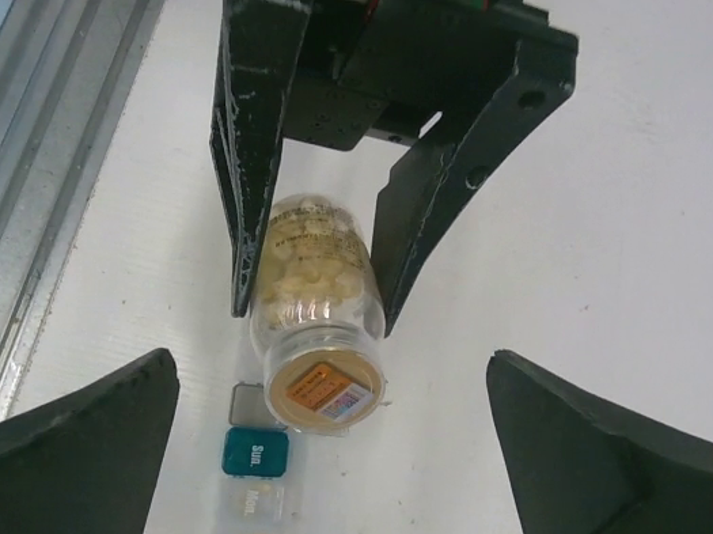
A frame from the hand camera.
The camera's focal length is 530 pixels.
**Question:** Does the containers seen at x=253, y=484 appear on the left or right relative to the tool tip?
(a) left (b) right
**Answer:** (a)

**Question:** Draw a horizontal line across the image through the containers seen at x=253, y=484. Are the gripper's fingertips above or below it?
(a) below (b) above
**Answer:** (b)

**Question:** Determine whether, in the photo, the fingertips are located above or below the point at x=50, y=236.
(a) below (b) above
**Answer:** (a)

